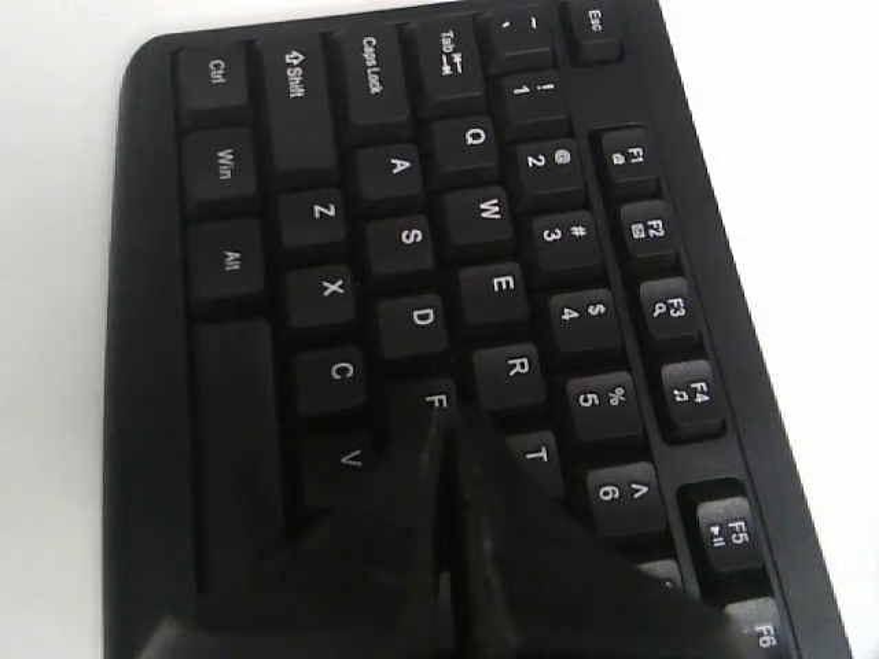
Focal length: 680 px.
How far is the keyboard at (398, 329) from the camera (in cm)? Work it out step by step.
Real size ~ 14.5 cm
Opposite edges: (109, 329), (753, 329)
Size in the image = 753 - 109 = 644 px
Distance = focal length * real size / size in the image = 680 * 14.5 / 644 = 15.3 cm
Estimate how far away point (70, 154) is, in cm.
17.5
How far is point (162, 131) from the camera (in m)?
0.165
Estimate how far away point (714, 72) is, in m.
0.193
